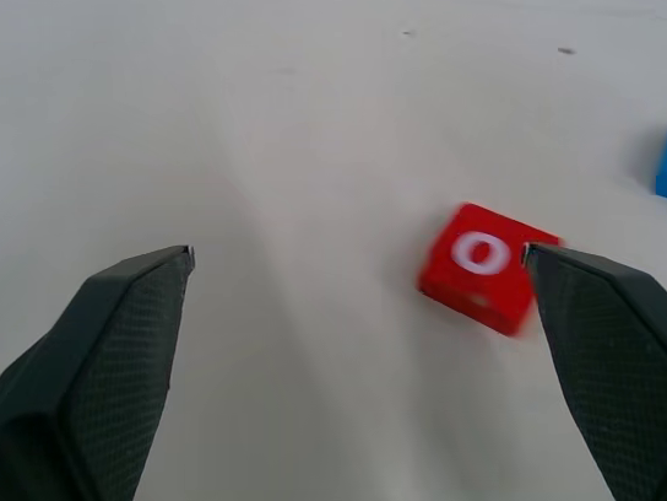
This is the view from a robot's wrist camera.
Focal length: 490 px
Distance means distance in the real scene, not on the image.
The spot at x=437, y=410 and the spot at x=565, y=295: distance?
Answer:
5.0cm.
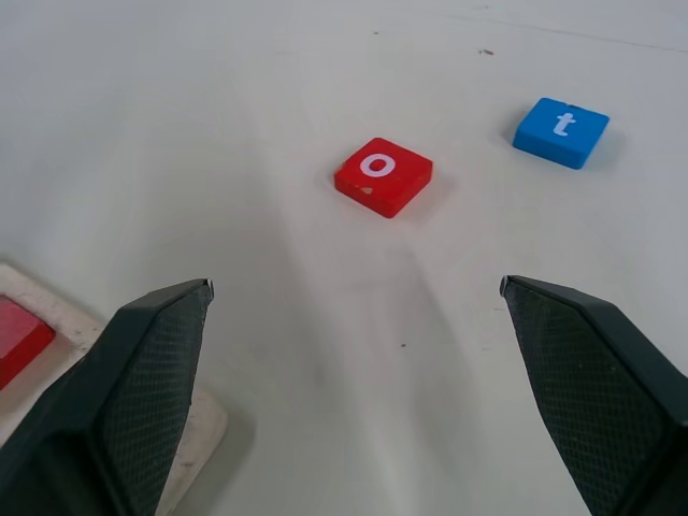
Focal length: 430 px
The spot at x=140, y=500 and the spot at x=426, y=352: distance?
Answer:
9.3cm.
